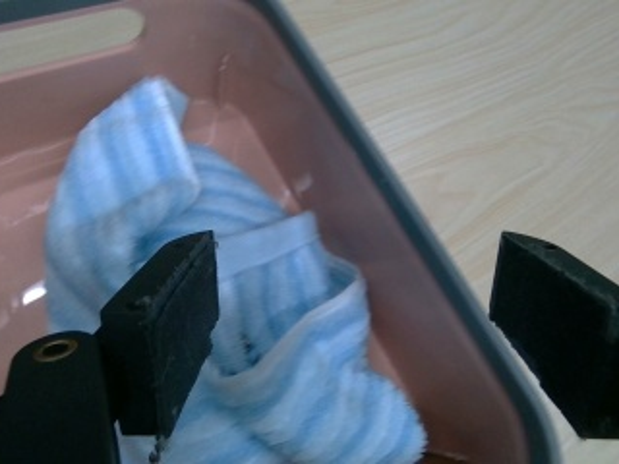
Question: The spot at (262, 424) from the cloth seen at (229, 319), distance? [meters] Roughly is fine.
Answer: Roughly 0.04 m.

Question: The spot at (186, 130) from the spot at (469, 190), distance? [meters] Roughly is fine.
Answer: Roughly 0.19 m.

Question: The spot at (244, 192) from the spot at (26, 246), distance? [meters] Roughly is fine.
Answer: Roughly 0.11 m.

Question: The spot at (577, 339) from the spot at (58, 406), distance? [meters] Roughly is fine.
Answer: Roughly 0.08 m.

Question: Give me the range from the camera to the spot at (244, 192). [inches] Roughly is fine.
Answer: Roughly 9 in.

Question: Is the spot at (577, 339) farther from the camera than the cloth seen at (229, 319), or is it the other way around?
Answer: The cloth seen at (229, 319).

